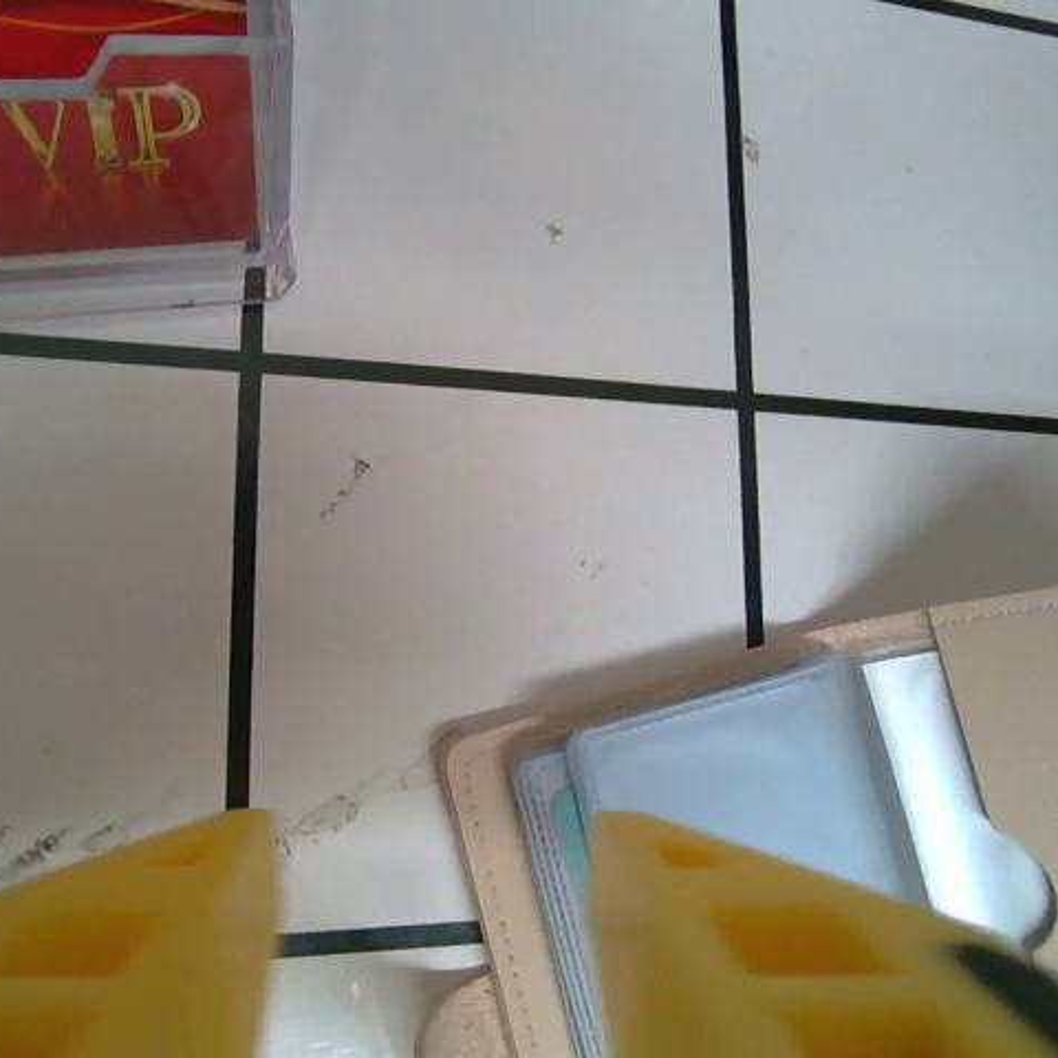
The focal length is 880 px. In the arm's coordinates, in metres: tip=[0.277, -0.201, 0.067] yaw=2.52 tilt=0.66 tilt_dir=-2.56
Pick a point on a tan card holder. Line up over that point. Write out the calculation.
Tan card holder: at (1034, 662)
Where the gripper would land: (342, 781)
Gap right in the picture ≈ 0.146 m
Gap up in the picture ≈ 0.020 m
Picture right, in the arm's axes = (cos(yaw), sin(yaw)) = (cos(2.52), sin(2.52)) = (-0.813, 0.582)
Picture up, in the arm's axes = (-sin(yaw), cos(yaw)) = (-0.582, -0.813)
Move = gap right * picture right + gap up * picture up = 0.146 * (-0.813, 0.582) + 0.020 * (-0.582, -0.813) = (-0.130, 0.069) m
New position = tip + move = (0.277, -0.201) + (-0.130, 0.069) = (0.147, -0.132) m
Distance to move = sqrt((-0.130)^2 + 0.069^2) = 0.147 m
Lined up before moving (within 0.02 m)? 0.147 >= 0.02, so no
